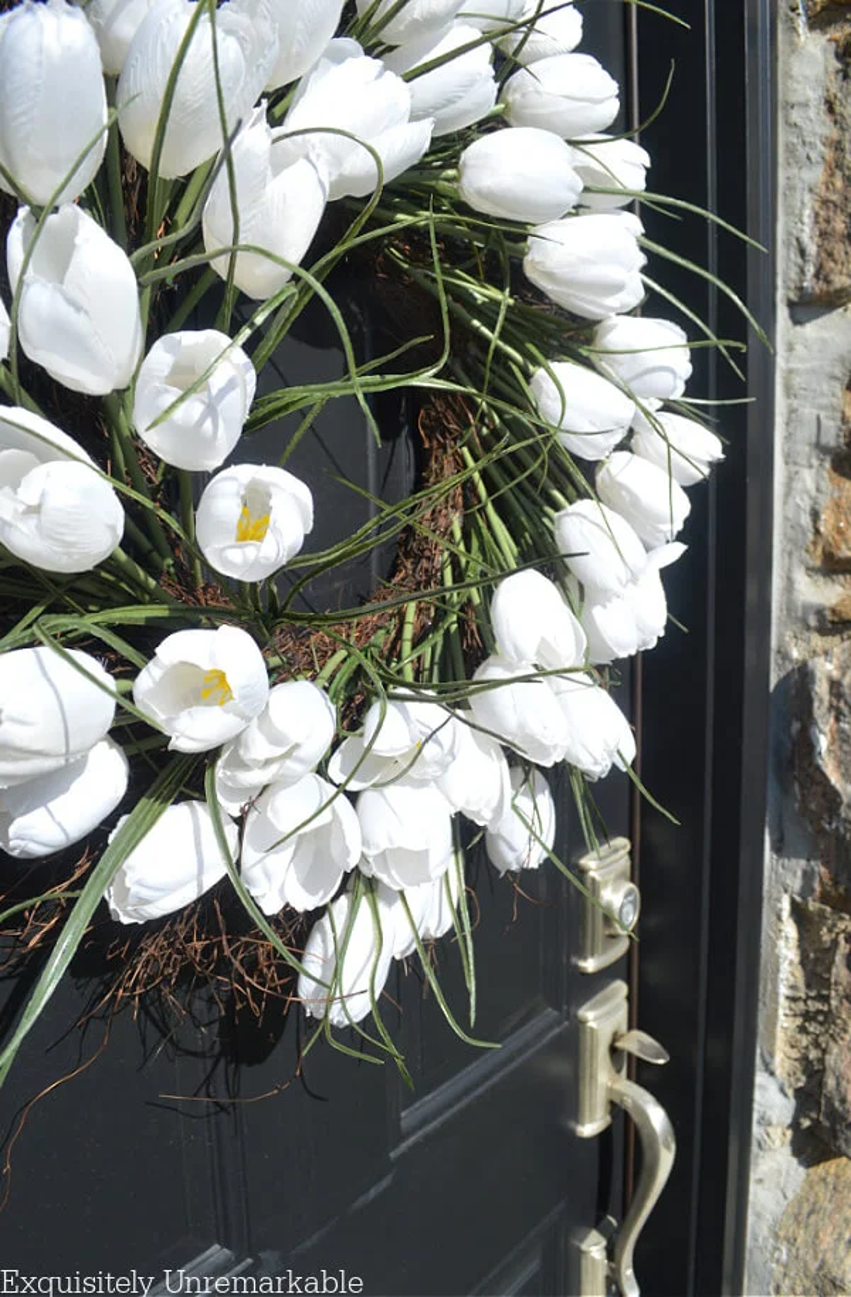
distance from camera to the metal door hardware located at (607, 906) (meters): 0.812
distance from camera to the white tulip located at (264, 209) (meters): 0.426
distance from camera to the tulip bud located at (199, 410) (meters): 0.410
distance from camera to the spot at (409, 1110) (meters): 0.726
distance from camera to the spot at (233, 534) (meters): 0.433
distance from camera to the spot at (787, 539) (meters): 0.786
